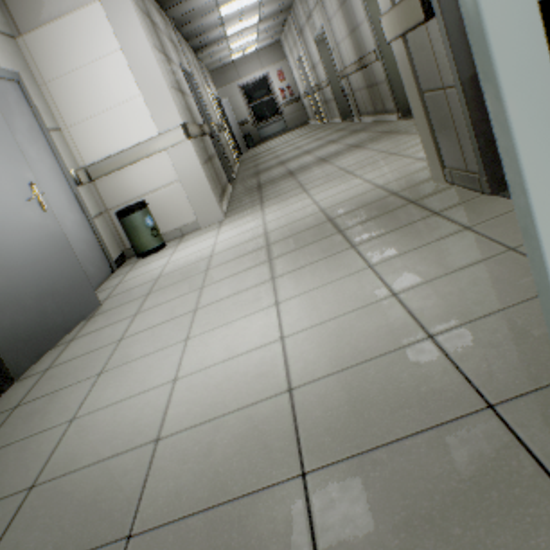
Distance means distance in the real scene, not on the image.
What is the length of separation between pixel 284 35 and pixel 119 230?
1614 centimetres

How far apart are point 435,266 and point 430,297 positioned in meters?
0.33

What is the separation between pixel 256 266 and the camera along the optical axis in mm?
3855

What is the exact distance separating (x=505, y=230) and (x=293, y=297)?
3.36ft

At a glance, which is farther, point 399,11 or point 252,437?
point 399,11

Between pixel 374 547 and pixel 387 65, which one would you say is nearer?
pixel 374 547

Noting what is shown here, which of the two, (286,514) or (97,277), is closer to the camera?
(286,514)

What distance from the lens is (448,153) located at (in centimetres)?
374

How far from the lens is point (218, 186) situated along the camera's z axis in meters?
8.03

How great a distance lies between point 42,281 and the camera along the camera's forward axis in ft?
13.0

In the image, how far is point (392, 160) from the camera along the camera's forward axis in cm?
583

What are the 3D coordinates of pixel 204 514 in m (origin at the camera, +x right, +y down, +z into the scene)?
(-0.18, 0.63, 1.45)

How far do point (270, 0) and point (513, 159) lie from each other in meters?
14.9

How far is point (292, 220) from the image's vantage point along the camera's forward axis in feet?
16.3

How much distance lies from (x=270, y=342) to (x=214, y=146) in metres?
8.02

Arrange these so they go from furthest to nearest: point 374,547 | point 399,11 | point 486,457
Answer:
point 399,11 > point 486,457 > point 374,547

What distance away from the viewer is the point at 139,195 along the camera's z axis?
6.70 meters

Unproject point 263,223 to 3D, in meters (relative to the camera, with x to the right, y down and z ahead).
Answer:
(-0.11, -0.45, 5.37)

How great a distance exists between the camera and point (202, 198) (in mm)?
6716

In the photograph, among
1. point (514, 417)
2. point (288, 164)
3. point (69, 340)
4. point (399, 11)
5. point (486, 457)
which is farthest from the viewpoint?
point (288, 164)

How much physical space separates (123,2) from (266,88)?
721 inches

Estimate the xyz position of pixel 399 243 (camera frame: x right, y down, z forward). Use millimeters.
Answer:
(656, -154, 3060)

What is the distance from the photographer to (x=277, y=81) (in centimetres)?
2367
